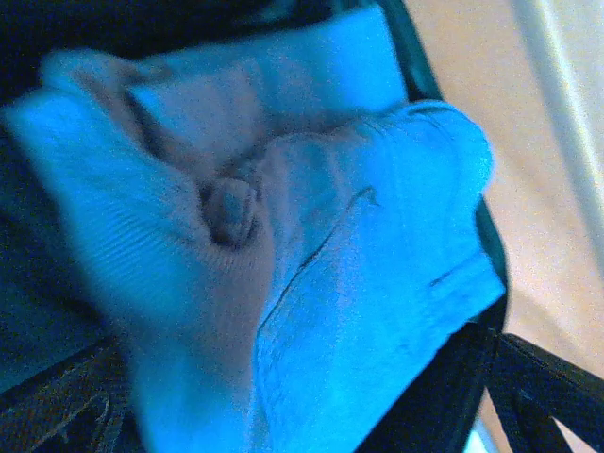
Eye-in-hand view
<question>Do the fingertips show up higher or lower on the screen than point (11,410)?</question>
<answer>Higher.</answer>
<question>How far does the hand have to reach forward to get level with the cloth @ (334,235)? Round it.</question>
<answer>~10cm.</answer>
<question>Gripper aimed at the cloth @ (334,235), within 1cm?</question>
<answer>Nope.</answer>
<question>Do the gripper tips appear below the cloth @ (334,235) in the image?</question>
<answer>Yep.</answer>
